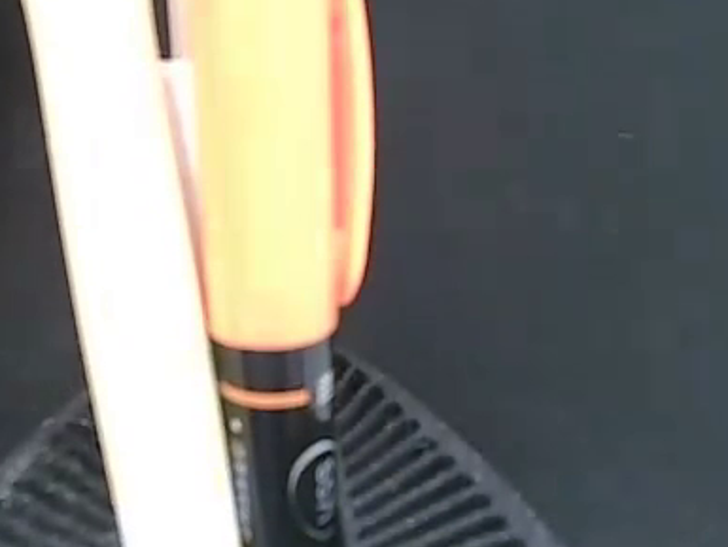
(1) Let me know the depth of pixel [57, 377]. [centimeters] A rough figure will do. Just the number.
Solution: 21
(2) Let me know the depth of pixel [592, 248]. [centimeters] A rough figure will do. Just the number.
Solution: 30
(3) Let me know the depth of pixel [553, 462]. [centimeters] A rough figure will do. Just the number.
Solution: 27
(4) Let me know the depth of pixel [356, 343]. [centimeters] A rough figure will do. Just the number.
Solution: 25
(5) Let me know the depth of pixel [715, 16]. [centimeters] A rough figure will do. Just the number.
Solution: 34
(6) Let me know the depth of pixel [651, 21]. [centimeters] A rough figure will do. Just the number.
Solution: 33
